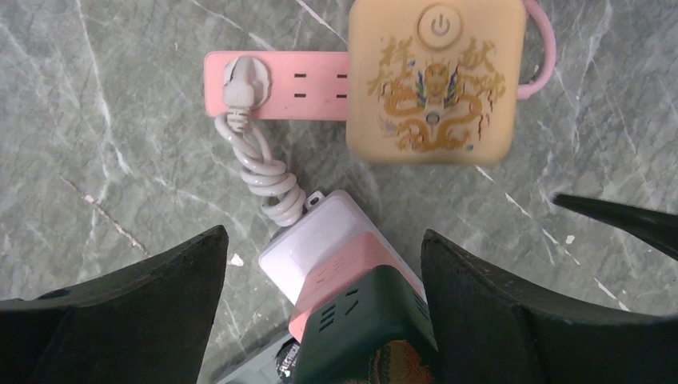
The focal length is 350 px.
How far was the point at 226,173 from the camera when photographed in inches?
10.45

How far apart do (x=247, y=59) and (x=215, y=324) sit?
8.17 inches

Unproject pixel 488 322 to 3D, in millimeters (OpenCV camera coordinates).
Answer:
(36, 31, 82)

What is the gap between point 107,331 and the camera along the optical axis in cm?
7.1

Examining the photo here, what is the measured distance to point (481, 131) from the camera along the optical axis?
11.4 centimetres

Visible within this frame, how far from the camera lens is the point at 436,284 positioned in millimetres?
124

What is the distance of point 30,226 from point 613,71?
18.21 inches

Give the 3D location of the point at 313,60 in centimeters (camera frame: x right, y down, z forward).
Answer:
(-1.6, -8.8, 22.7)

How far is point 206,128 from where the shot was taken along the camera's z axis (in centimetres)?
26.1

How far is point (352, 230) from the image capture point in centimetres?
23.9

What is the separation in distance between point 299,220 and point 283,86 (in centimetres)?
9.4

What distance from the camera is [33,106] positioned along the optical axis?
10.40 inches

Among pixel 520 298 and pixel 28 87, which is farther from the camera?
pixel 28 87

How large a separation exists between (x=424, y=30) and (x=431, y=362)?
0.110 metres

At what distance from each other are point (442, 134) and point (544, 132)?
183 millimetres

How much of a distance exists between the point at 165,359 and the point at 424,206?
20.6 centimetres

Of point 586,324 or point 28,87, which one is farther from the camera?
point 28,87

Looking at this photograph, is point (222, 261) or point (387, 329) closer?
point (387, 329)

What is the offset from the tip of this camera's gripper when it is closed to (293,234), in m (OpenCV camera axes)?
(-0.025, 0.011, 0.091)

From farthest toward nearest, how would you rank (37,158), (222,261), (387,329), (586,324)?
(37,158) → (222,261) → (387,329) → (586,324)

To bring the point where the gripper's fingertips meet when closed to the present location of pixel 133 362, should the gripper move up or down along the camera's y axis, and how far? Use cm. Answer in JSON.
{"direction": "down", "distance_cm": 2.2}

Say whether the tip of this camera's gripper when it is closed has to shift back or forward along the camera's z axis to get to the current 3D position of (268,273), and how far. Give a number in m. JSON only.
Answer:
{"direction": "forward", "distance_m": 0.096}

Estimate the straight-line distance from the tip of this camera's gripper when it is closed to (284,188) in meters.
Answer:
0.103

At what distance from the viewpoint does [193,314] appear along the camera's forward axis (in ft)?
0.369

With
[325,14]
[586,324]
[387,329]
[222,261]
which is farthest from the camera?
[325,14]

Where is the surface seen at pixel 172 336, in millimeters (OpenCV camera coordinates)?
(-48, 41, 98)

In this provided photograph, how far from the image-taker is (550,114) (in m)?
0.250
